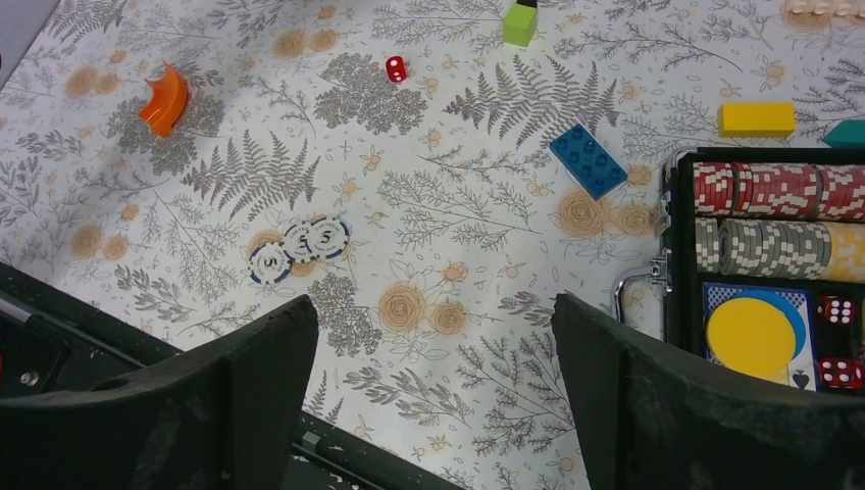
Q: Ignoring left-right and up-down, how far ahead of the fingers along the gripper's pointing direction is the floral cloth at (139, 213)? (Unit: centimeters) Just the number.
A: 24.3
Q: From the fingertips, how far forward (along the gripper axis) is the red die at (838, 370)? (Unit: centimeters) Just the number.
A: 3.8
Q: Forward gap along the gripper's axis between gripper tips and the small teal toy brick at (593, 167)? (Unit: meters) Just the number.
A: 0.207
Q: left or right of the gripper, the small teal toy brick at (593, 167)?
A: right
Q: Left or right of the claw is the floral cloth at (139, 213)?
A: left
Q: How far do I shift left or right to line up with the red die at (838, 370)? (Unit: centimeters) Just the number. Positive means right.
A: 25.7
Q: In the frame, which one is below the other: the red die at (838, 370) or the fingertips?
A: the red die at (838, 370)
